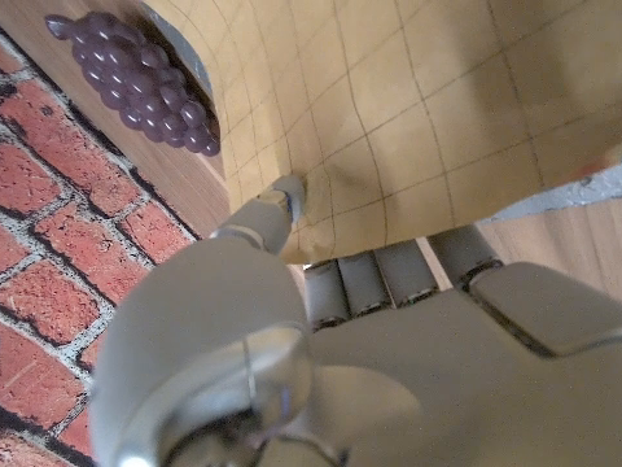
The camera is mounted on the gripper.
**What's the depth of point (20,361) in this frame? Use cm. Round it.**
Maybe 35 cm.

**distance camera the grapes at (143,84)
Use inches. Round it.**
Roughly 9 in from the viewpoint.

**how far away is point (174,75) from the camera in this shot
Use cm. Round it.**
That's 24 cm.

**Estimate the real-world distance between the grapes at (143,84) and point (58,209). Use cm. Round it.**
The distance is about 27 cm.

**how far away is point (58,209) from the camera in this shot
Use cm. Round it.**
Depth: 39 cm.

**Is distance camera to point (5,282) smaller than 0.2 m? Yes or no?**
No

